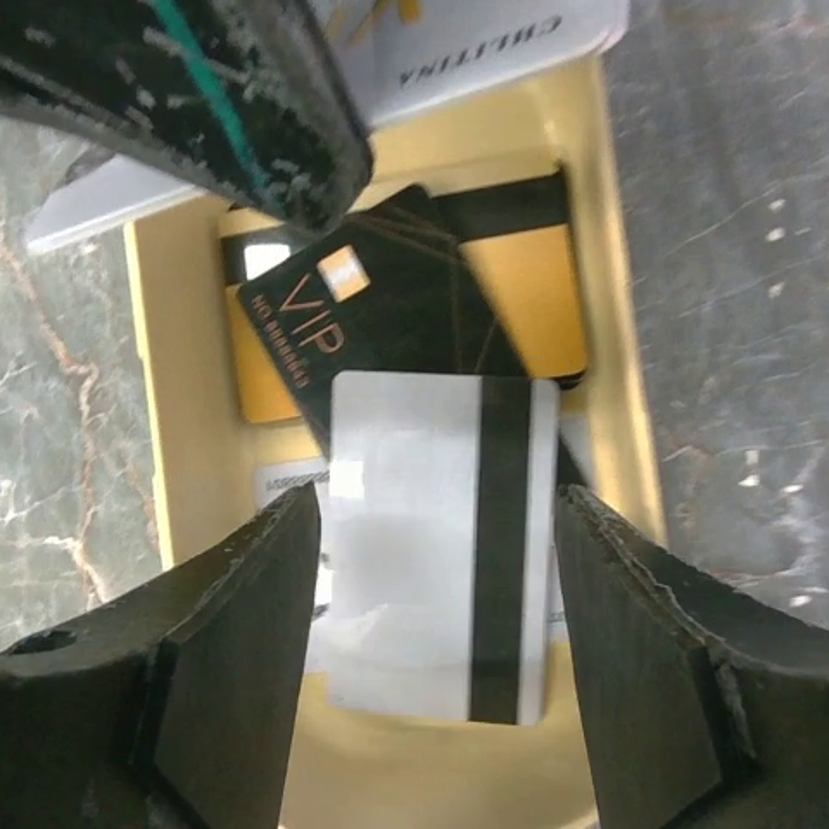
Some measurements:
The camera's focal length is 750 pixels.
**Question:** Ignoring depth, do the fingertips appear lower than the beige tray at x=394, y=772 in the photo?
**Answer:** No.

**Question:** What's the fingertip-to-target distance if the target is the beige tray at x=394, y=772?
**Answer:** Distance is 2.6 inches.

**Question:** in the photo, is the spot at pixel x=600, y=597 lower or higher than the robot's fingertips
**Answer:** The spot at pixel x=600, y=597 is lower in the photo.

